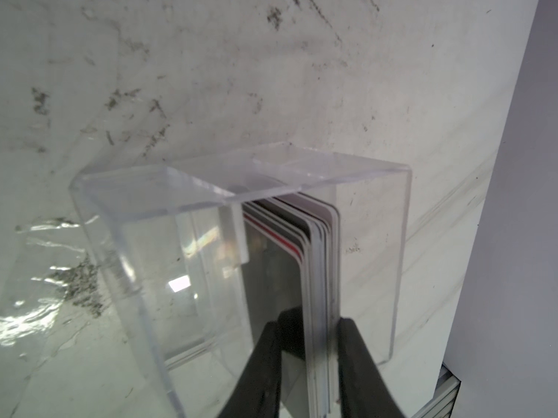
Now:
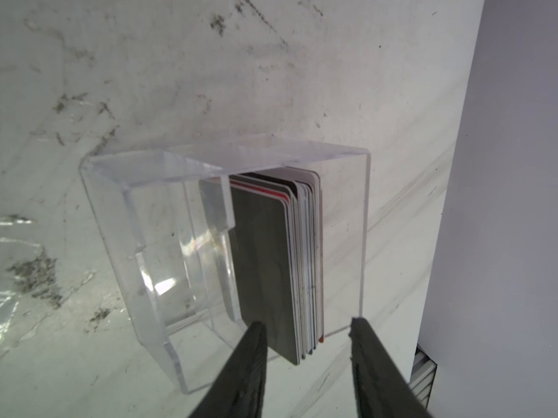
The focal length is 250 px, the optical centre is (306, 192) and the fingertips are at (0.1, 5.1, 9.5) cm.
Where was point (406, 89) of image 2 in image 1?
[454, 92]
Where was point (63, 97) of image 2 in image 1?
[116, 93]
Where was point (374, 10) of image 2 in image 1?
[430, 6]
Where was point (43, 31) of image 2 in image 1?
[100, 21]
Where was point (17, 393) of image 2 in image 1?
[53, 405]
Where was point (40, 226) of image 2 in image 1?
[85, 230]
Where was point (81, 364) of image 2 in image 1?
[118, 376]
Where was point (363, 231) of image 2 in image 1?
[401, 242]
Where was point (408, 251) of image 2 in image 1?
[443, 263]
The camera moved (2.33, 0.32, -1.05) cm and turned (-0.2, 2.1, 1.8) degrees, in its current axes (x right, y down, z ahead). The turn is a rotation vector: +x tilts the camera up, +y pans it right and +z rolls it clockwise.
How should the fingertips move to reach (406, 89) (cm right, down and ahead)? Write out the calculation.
Same point in image 1: (454, 92)
Lens distortion: small
With the camera's turn undone = (454, 92) rotated by (0.2, -2.1, -1.8) degrees = (439, 89)
Shift in x = 439 - 406 = 33 px
Pixels from centre = 439 - 306 = 133 px
Depth = (focal length · move right - pixels from centre · move ahead) / shift = (250 · 2.33 - 133 · (-1.05)) / 33 = (582.5 - (-139.65)) / 33 = 722.15 / 33 = 21.9 cm
Right of the camera ≈ 8.8 cm
Down from the camera ≈ -8.4 cm
From the fingertips = (right, down, depth) - fingertips = (8.8, -8.4, 21.9) - (0.1, 5.1, 9.5) = (8.7, -13.5, 12.4) cm
Between the fingers? no
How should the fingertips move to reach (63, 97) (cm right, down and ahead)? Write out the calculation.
Same point in image 1: (116, 93)
Lens distortion: small
With the camera's turn undone = (116, 93) rotated by (0.2, -2.1, -1.8) degrees = (98, 95)
Shift in x = 98 - 63 = 35 px
Pixels from centre = 98 - 306 = -208 px
Depth = (focal length · move right - pixels from centre · move ahead) / shift = (250 · 2.33 - (-208) · (-1.05)) / 35 = (582.5 - 218.4) / 35 = 364.1 / 35 = 10.4 cm
Right of the camera ≈ -10.2 cm
Down from the camera ≈ -3.7 cm
From the fingertips = (right, down, depth) - fingertips = (-10.2, -3.7, 10.4) - (0.1, 5.1, 9.5) = (-10.3, -8.8, 0.9) cm
Between the fingers? no
